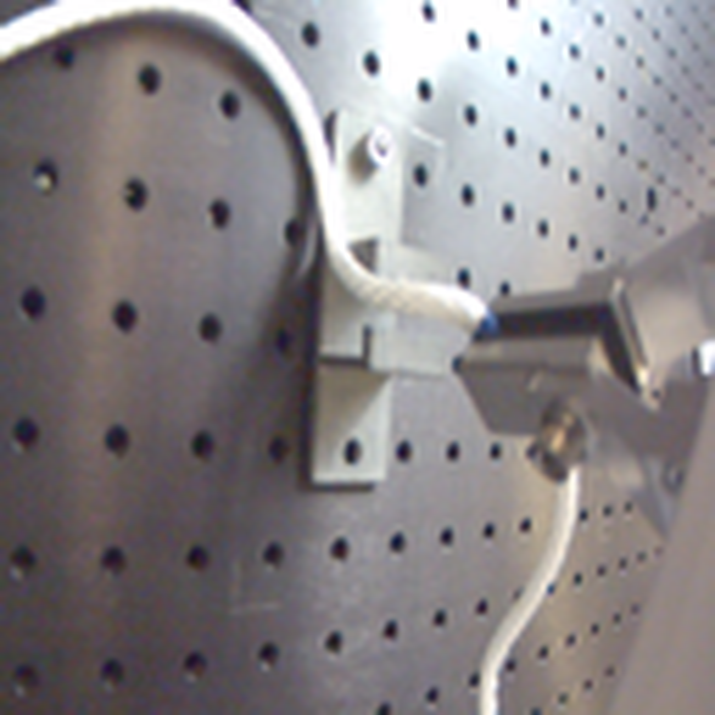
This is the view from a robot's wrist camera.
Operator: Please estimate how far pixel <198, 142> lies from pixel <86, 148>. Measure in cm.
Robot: Approx. 3.2 cm
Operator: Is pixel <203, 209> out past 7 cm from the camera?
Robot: Yes
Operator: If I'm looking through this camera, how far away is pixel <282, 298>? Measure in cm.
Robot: Approx. 17.6 cm
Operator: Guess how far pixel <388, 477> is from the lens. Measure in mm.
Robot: Approx. 203 mm
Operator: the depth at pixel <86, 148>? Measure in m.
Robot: Approx. 0.139 m
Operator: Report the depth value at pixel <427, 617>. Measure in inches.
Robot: Approx. 8.5 in
